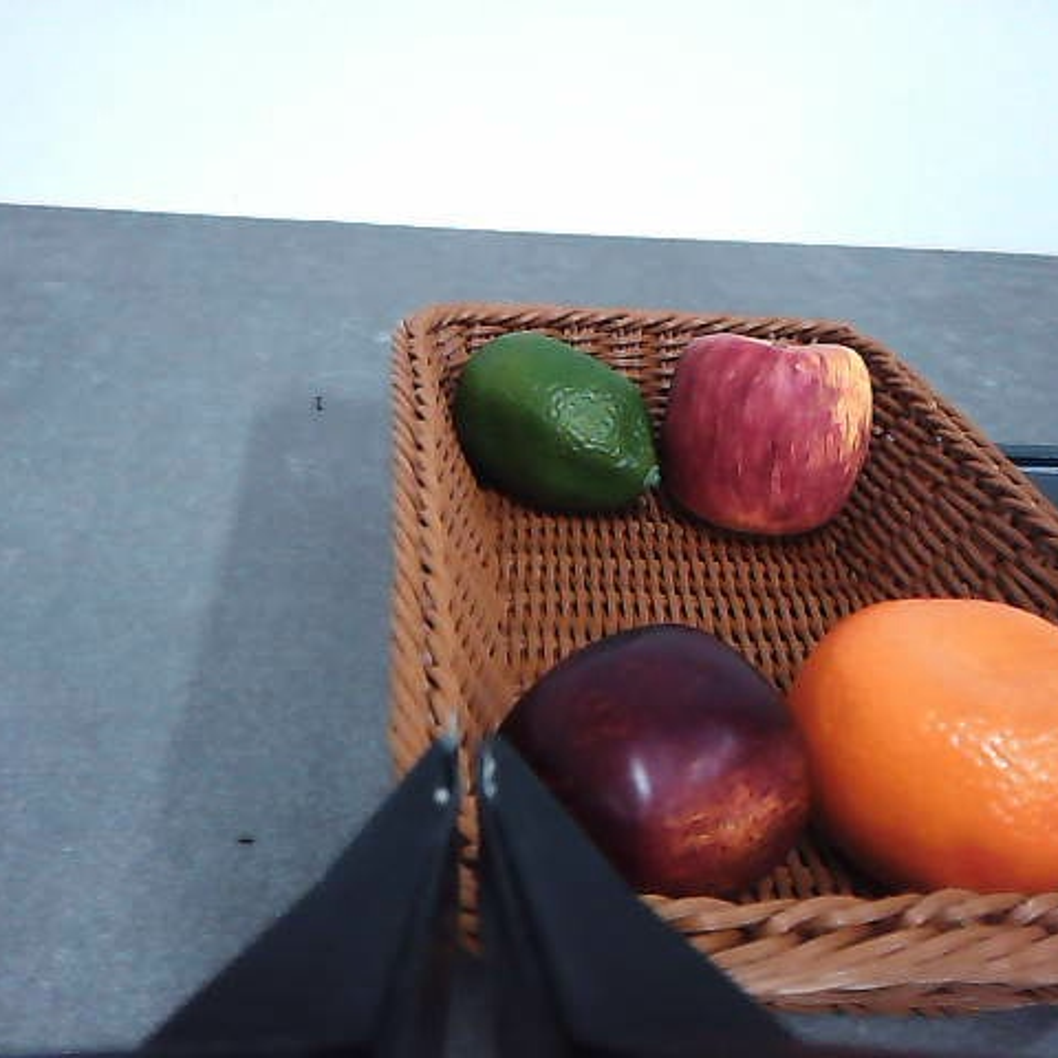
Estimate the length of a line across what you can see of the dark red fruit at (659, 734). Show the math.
True span ≈ 5.9 cm
Edges: (586, 647), (772, 869)
Apparent span = √((772 − 586)² + (869 − 647)²) = 290 px
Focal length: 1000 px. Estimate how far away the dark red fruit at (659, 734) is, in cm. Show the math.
Depth = focal length × true span ÷ apparent span = 1000 × 5.9 ÷ 290 = 20.3 cm
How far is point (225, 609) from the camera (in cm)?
33.4
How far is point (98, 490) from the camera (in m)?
0.390
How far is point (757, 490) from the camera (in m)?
0.340
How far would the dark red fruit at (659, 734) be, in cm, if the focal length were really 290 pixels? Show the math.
Depth = focal length × true span ÷ apparent span = 290 × 5.9 ÷ 290 = 5.9 cm
